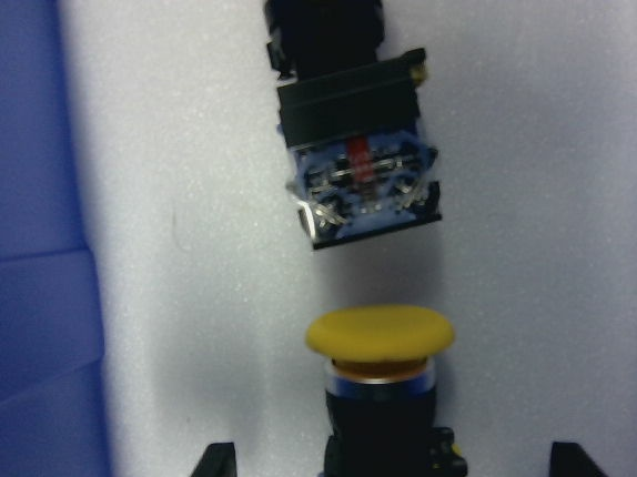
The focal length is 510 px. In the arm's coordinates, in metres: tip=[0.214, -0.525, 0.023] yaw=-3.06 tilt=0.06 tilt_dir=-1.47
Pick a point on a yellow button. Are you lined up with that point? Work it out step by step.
Yellow button: pixel (373, 333)
Going straight down, the gripper lands at: (398, 452)
Offset right in the image ≈ -0.007 m
Offset up in the image ≈ 0.043 m
Image right, in the arm's axes = (cos(yaw), sin(yaw)) = (cos(-3.06), sin(-3.06)) = (-0.997, -0.082)
Image up, in the arm's axes = (-sin(yaw), cos(yaw)) = (0.082, -0.997)
Move = offset right × image right + offset up × image up = -0.007 × (-0.997, -0.082) + 0.043 × (0.082, -0.997) = (0.011, -0.042) m
New position = tip + move = (0.214, -0.525) + (0.011, -0.042) = (0.225, -0.567) m
Length of the move = √(0.011² + (-0.042)²) = 0.043 m
Lined up (within 0.02 m)? 0.043 ≥ 0.02, so no
